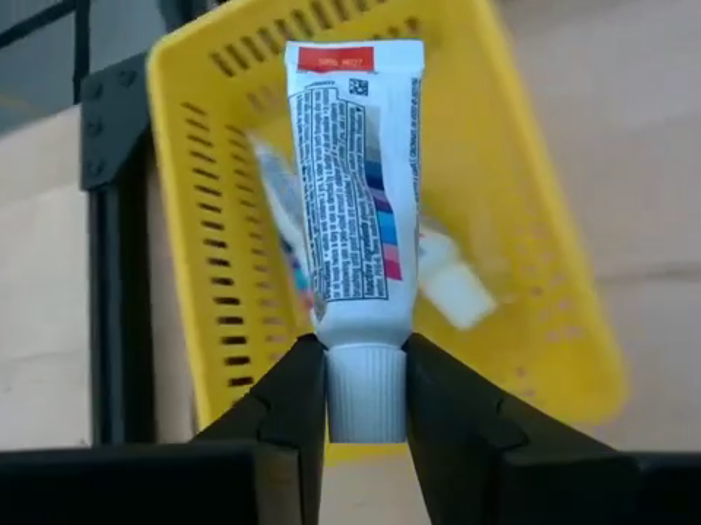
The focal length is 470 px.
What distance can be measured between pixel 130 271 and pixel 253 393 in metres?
0.158

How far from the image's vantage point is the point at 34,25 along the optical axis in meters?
1.491

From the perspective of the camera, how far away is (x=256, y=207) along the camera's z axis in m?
0.188

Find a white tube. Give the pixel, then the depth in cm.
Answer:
(355, 219), 9.7 cm

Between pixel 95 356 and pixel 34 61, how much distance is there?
1.711m

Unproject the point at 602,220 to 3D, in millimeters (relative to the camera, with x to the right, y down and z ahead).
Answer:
(84, -14, 165)

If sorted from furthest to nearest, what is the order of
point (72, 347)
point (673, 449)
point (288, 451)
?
point (72, 347) → point (673, 449) → point (288, 451)

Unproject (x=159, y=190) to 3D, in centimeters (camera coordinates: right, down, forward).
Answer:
(-9.2, -3.5, 22.2)

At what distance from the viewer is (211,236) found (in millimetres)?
160

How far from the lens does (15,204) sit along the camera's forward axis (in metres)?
0.264

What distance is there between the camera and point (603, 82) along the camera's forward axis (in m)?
0.170

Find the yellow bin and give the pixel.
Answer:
[548,292]

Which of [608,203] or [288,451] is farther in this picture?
[608,203]

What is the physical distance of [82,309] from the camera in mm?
234

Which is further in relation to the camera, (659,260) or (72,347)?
(72,347)

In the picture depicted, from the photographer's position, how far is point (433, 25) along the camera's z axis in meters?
0.177

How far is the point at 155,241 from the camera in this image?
0.719ft

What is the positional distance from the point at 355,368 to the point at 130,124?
17.6 centimetres

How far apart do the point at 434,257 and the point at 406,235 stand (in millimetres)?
63
